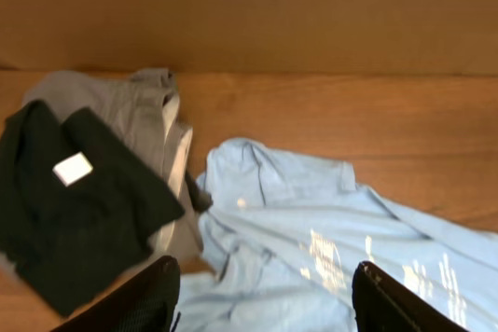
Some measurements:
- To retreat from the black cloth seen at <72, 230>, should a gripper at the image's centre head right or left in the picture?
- right
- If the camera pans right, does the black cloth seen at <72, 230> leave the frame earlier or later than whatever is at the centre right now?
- earlier
